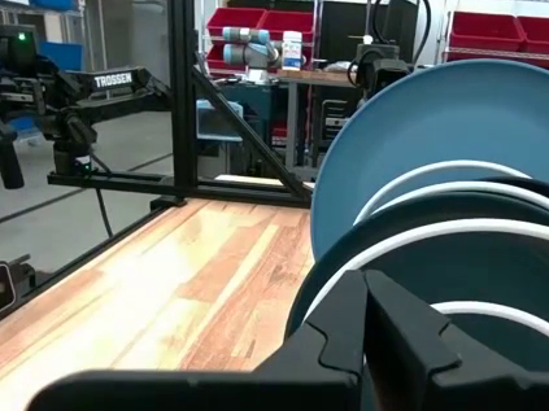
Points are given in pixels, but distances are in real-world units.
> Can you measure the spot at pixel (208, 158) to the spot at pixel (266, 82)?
Estimated: 66.9 cm.
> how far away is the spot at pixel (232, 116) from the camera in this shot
Maybe 75.9 cm.
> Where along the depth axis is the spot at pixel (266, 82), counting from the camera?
I'd say 260.2 cm.
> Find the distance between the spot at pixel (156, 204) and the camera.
The camera is 77.9 cm from the spot at pixel (156, 204).
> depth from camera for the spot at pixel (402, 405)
It's roughly 6.8 cm from the lens.
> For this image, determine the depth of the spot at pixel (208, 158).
Around 291.6 cm.
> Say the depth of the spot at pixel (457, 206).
Roughly 14.8 cm from the viewpoint.
